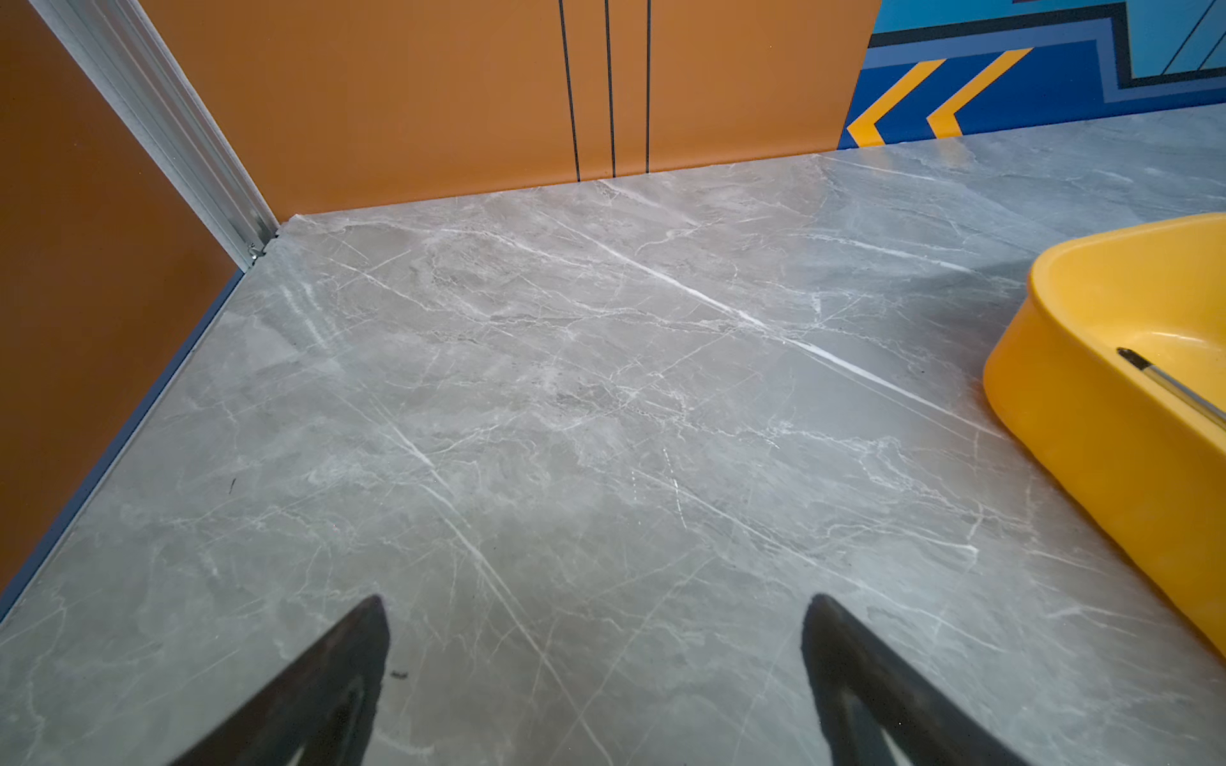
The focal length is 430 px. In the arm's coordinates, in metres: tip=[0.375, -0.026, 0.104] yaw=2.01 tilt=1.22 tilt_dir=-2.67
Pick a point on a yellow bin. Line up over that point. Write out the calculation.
Yellow bin: pixel (1066, 381)
Spot straight below the gripper: (614, 699)
Error right in the picture ≈ 0.193 m
Error up in the picture ≈ 0.091 m
Picture right, in the arm's axes = (cos(yaw), sin(yaw)) = (cos(2.01), sin(2.01)) = (-0.425, 0.905)
Picture up, in the arm's axes = (-sin(yaw), cos(yaw)) = (-0.905, -0.425)
Move = error right × picture right + error up × picture up = 0.193 × (-0.425, 0.905) + 0.091 × (-0.905, -0.425) = (-0.164, 0.136) m
New position = tip + move = (0.375, -0.026) + (-0.164, 0.136) = (0.211, 0.110) m
Distance to move = √((-0.164)² + 0.136²) = 0.213 m
Lined up before the move (within 0.02 m)? 0.213 ≥ 0.02, so no
